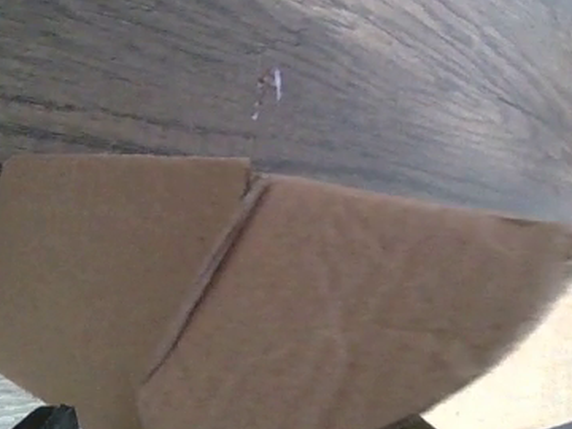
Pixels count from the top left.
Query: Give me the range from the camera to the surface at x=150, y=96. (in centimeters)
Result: 18.8
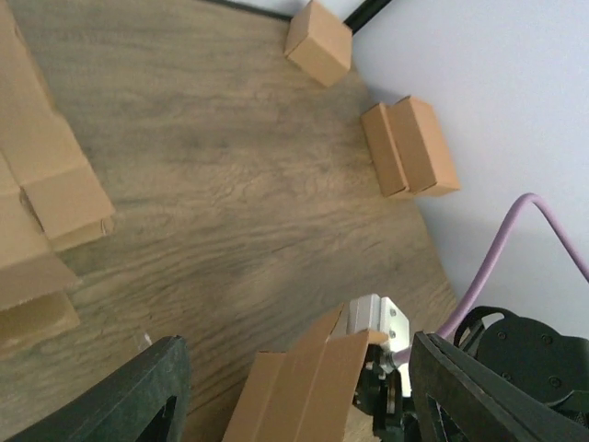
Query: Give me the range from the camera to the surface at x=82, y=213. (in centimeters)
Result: 31.6
